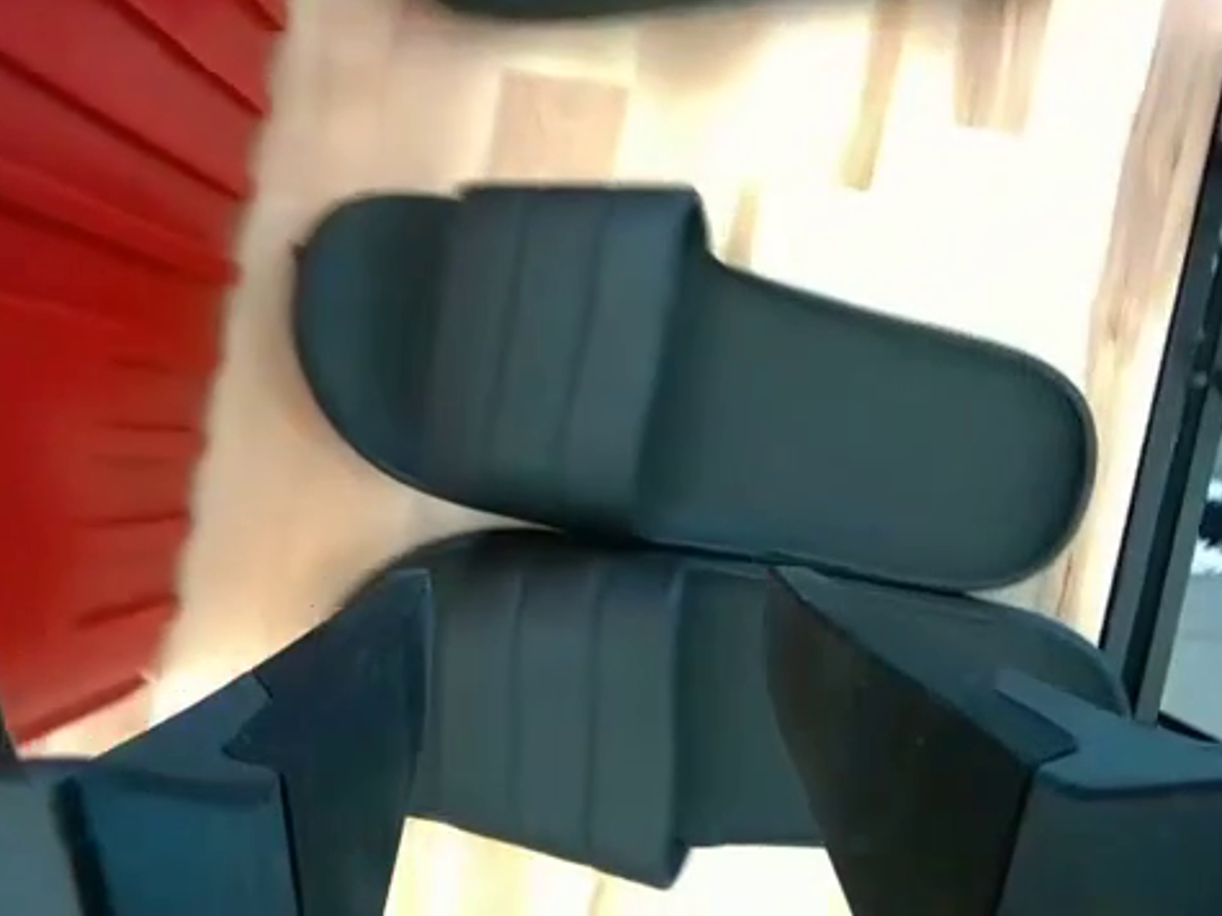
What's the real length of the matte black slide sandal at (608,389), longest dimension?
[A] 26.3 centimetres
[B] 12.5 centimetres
A
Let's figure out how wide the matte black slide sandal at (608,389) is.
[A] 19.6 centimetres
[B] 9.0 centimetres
B
